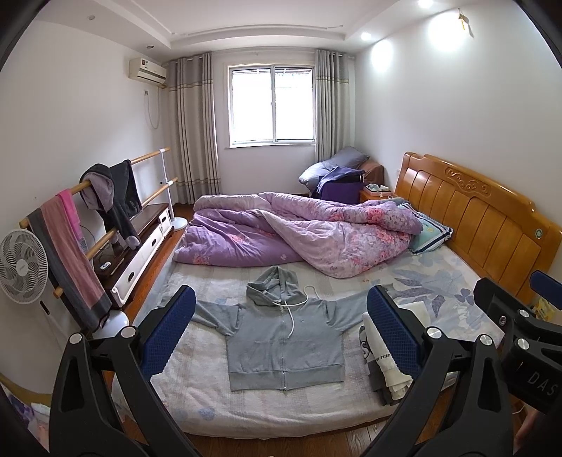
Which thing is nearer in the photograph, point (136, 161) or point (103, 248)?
point (103, 248)

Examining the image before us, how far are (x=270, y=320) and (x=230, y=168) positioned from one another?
9.611ft

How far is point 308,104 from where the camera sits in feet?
10.24

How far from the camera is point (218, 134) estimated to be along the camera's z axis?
3144 millimetres

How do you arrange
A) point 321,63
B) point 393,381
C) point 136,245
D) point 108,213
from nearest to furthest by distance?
1. point 393,381
2. point 108,213
3. point 136,245
4. point 321,63

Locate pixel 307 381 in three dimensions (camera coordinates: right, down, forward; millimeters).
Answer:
(95, 564, 629)

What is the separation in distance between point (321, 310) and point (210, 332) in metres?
0.52

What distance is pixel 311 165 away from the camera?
3445 mm

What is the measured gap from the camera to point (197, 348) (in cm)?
74.0

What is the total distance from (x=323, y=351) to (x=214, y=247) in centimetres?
87.6

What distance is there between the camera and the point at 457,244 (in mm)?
1192

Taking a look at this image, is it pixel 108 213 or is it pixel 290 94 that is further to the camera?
pixel 290 94

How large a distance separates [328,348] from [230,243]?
2.822 feet

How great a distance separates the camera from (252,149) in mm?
3300

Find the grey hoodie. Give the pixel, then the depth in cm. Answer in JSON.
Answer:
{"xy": [281, 338], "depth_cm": 82.1}

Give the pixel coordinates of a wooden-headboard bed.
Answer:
(462,319)

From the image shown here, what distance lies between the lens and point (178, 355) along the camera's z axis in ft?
2.27

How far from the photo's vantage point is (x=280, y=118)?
127.31 inches

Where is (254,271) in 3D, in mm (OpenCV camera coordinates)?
(-154, 260, 1231)
